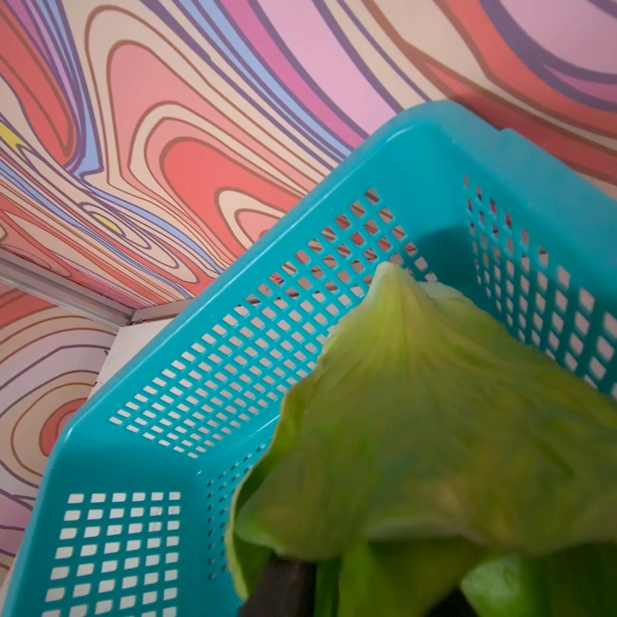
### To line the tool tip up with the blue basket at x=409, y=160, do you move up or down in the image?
Up

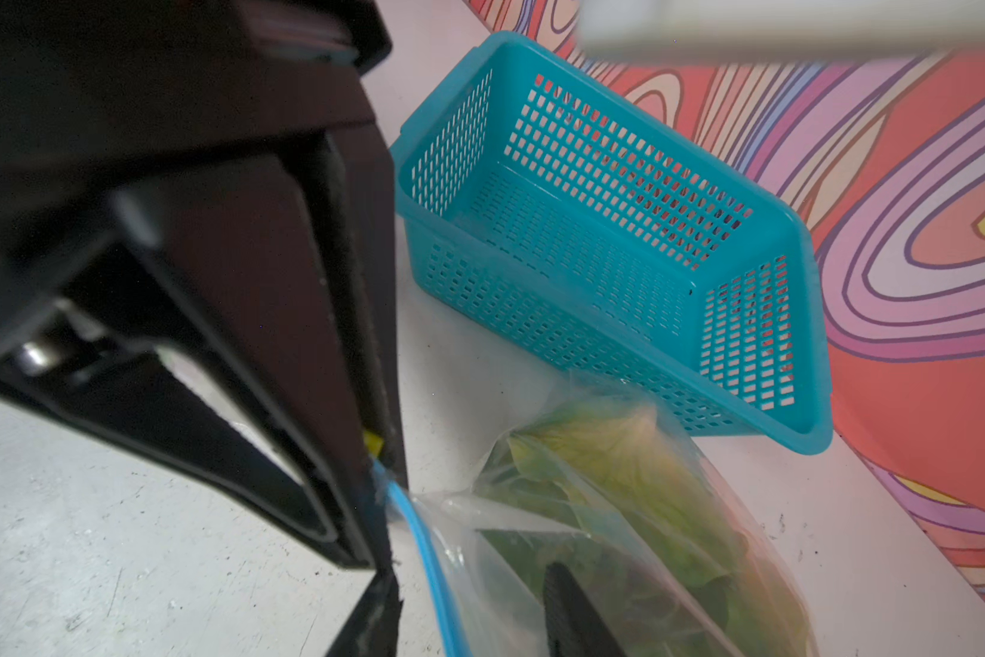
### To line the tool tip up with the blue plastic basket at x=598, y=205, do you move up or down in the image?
Up

